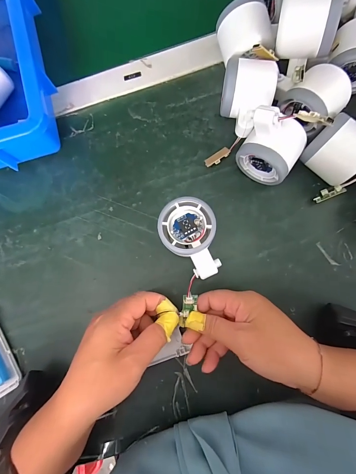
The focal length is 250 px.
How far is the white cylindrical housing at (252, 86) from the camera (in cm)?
28.9
